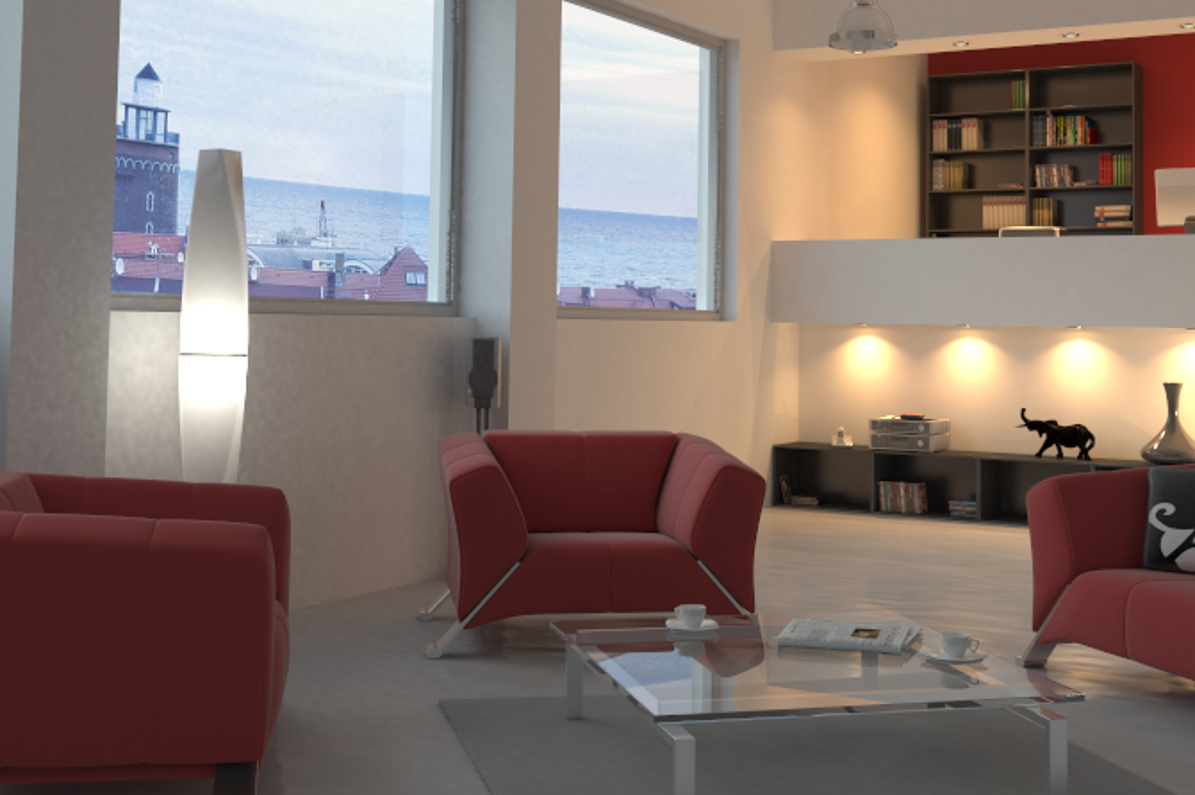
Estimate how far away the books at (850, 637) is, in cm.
447.4
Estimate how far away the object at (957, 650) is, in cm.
424.7
